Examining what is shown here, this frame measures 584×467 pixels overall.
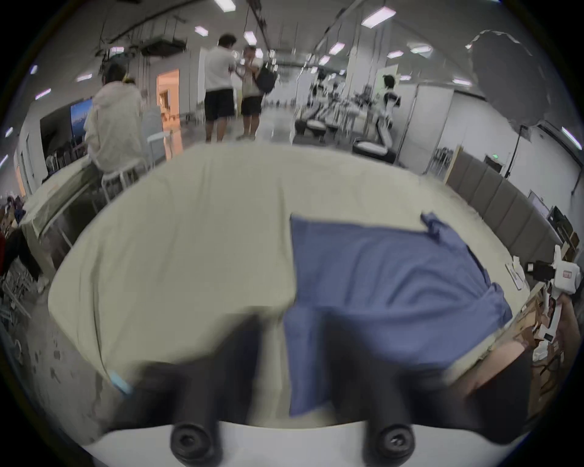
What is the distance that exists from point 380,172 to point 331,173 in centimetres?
37.0

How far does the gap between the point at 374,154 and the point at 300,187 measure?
2.409 metres

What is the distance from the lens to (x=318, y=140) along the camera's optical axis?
343.0 cm

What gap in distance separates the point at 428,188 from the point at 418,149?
2436 millimetres

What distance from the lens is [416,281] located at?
0.994 feet

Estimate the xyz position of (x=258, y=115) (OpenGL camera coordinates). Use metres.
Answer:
(-0.566, 1.967, -2.403)

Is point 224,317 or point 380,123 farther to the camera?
point 380,123

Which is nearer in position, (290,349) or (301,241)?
(290,349)

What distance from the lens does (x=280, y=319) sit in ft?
0.775

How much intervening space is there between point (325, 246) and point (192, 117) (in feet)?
23.912

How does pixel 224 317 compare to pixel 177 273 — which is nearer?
pixel 224 317

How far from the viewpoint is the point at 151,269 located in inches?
10.03

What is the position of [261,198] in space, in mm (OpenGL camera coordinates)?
(-85, 98, -470)

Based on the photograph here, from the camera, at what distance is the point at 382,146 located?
7.656 feet

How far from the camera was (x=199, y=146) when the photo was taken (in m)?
0.869

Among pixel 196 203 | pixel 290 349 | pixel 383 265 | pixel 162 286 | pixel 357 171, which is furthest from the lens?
pixel 357 171

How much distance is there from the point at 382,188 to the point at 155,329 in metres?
0.843

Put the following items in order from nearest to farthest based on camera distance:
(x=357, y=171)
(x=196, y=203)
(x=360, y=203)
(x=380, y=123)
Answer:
(x=196, y=203)
(x=360, y=203)
(x=357, y=171)
(x=380, y=123)

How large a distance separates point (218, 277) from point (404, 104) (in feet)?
14.195

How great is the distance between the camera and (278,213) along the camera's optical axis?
0.428 metres

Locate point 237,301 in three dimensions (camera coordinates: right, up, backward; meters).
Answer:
(-0.085, -0.105, -0.248)

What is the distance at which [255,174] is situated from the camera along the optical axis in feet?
1.933

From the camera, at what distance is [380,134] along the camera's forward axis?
223.8 centimetres
